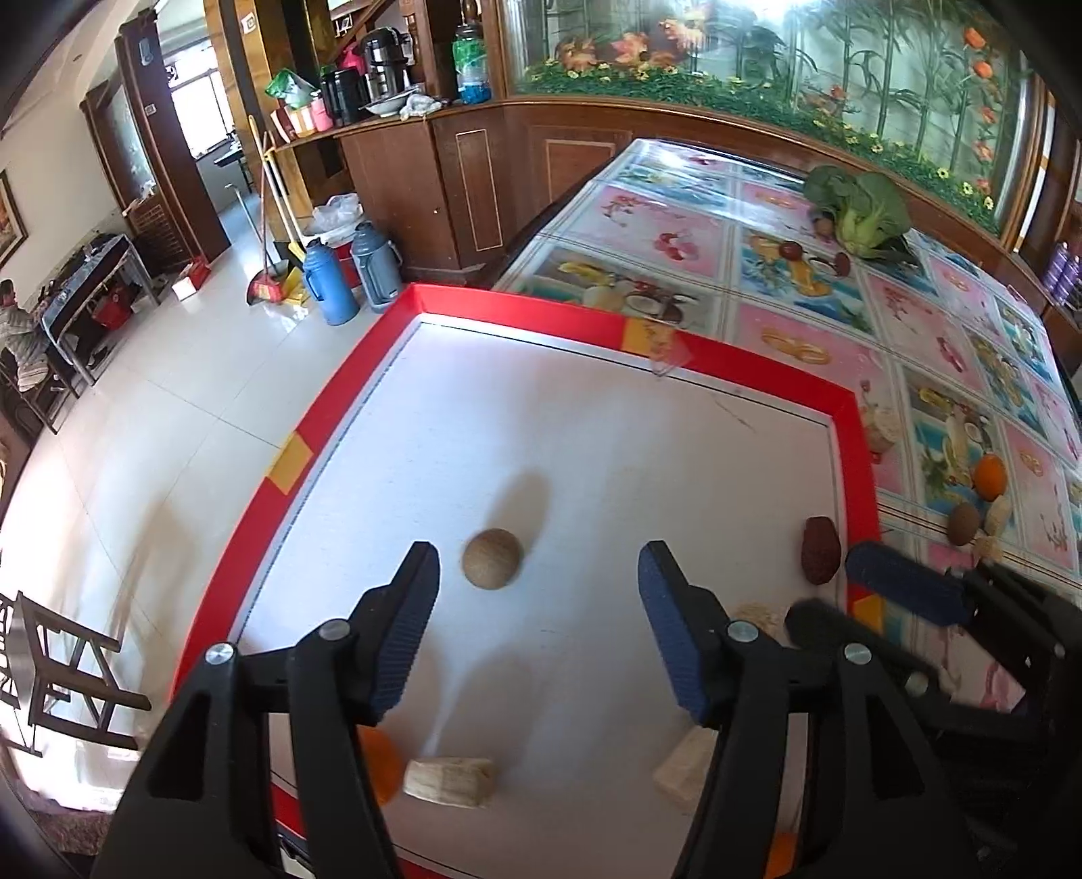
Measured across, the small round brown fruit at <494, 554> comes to 21 millimetres.
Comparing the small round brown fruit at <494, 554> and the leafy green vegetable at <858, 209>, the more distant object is the leafy green vegetable.
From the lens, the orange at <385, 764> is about 102 millimetres away.
